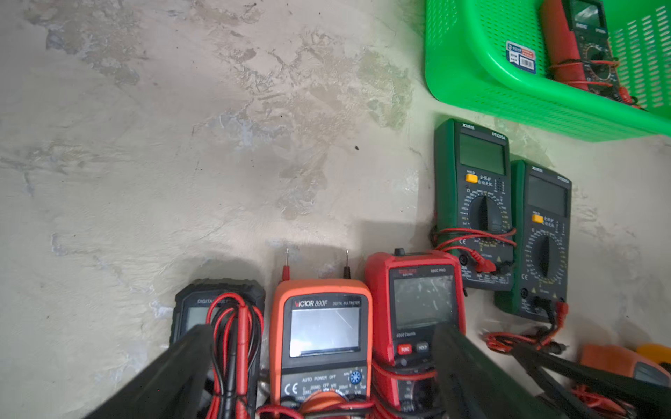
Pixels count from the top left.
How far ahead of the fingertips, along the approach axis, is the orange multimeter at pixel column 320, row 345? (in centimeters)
5.0 centimeters

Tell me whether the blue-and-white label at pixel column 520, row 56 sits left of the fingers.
no

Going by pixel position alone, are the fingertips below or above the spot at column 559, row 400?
above

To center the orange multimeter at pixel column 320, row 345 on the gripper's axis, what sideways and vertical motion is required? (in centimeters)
0.5 centimeters to the left; 8.1 centimeters down

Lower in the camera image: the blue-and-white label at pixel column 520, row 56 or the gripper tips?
the gripper tips

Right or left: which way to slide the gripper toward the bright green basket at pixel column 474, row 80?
right

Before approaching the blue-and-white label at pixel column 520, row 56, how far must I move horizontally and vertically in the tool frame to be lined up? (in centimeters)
27.1 centimeters to the right; 11.3 centimeters up

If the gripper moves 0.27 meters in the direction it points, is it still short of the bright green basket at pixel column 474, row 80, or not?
no

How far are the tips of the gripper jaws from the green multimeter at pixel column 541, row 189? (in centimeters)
32.4 centimeters

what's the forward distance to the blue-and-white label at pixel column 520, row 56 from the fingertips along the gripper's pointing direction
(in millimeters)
315 millimeters

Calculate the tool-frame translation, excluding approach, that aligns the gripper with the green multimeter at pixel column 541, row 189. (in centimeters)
25.7 centimeters to the right; 2.4 centimeters down

